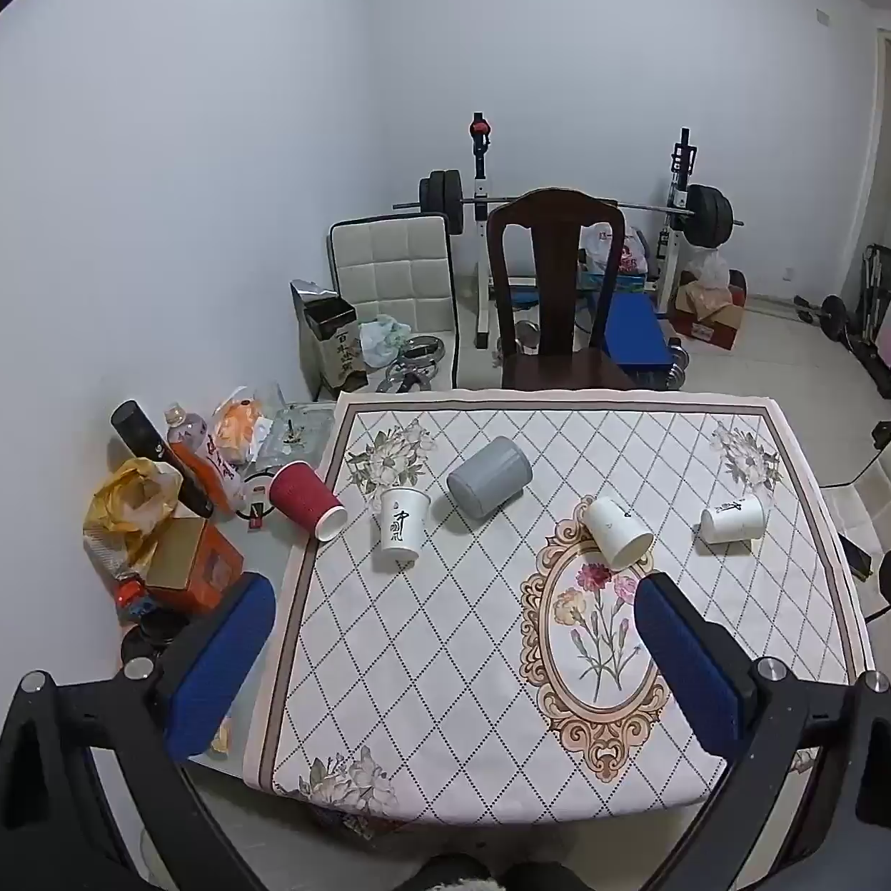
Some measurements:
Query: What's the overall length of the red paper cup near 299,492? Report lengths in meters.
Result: Around 0.133 m.
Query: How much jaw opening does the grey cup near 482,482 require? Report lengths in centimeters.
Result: Around 7.9 cm.
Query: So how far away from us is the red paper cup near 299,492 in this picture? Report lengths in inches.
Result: Around 24.6 in.
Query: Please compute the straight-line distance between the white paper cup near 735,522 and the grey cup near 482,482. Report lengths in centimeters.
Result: Around 38.5 cm.
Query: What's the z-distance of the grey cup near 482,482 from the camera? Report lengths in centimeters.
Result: Around 61.0 cm.
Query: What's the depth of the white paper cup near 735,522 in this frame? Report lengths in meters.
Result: Around 0.539 m.
